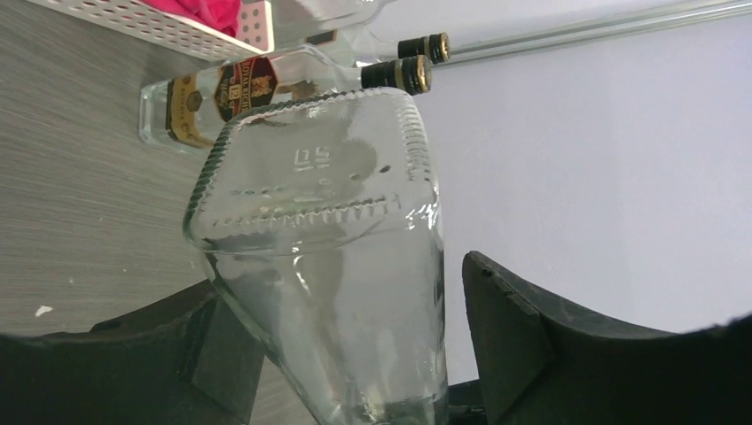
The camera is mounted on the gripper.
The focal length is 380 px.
Prompt: Tell me the sideways distance I'd have to cover to line up with the bottle located at (x=191, y=102). (in inches)
Response: Left 6.3 inches

Prompt: how far in front of the tool tip is the bottle located at (x=191, y=102), along the approach
(in inches)
Response: About 8.4 inches

